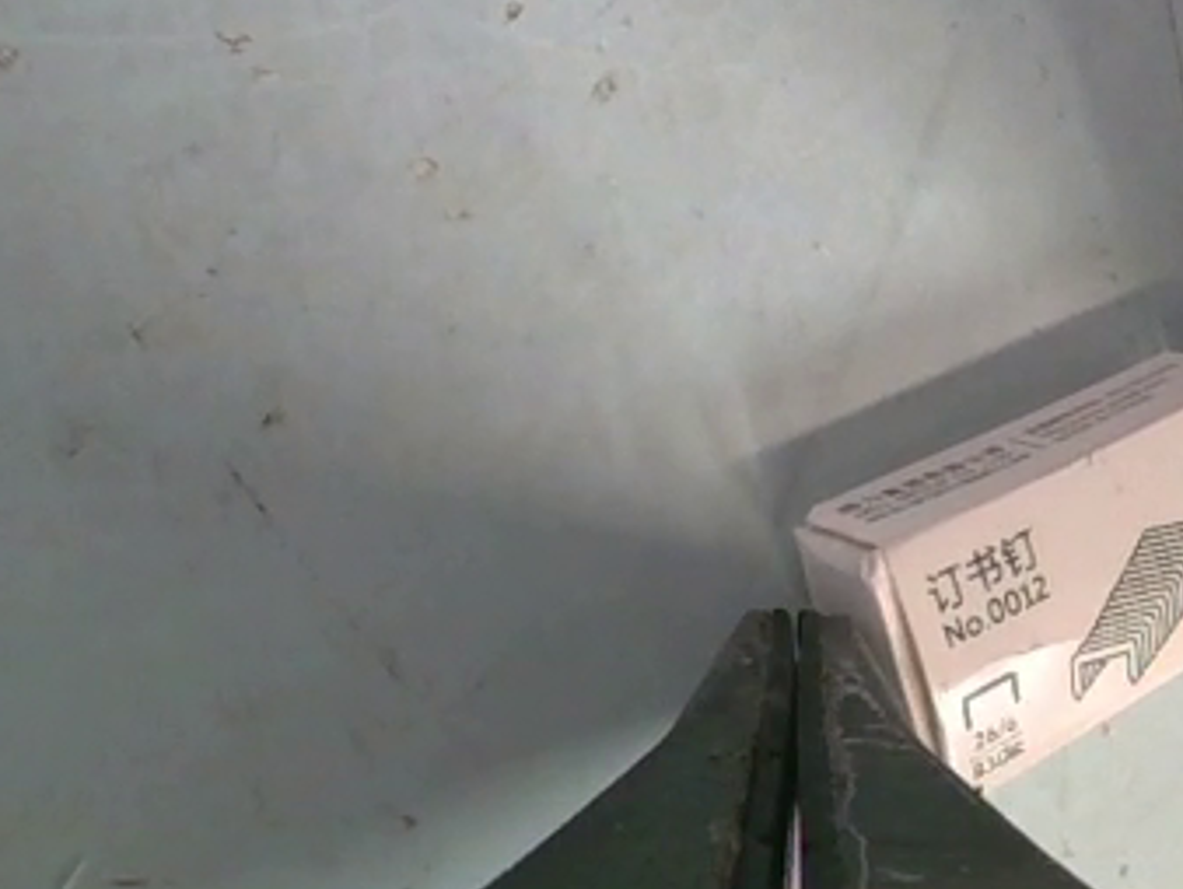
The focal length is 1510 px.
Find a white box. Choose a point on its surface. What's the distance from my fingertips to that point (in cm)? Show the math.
Where the fingertips would meet: pixel (793, 651), depth ≈ 14.9 cm
White box: pixel (1055, 561), depth ≈ 14.9 cm
Ahead = object depth − fingertip depth = 14.9 − 14.9 = 0.0 cm
Right of the fingertips ≈ 2.6 cm
Down from the fingertips ≈ -0.9 cm
Distance = √(ahead² + right² + down²) = √(0.0² + 2.6² + (-0.9)²) = 2.8 cm
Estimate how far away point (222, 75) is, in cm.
12.1
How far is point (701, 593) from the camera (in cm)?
14.9
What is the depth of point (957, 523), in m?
0.143
